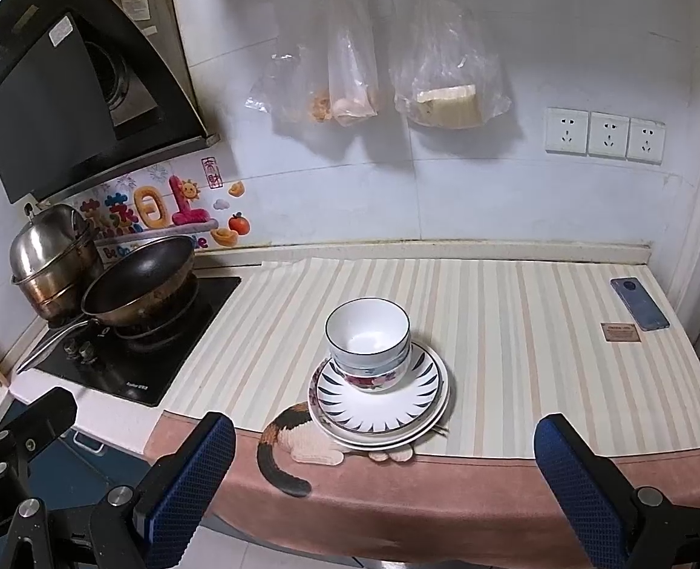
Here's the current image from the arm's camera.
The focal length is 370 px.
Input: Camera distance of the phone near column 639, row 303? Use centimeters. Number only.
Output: 58.5
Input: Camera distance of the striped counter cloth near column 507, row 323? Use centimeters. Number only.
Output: 63.0
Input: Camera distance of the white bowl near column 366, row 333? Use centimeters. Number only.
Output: 55.3
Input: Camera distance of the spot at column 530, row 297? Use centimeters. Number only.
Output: 67.2
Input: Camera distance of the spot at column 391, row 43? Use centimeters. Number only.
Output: 55.9
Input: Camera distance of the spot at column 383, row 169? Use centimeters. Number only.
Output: 75.0
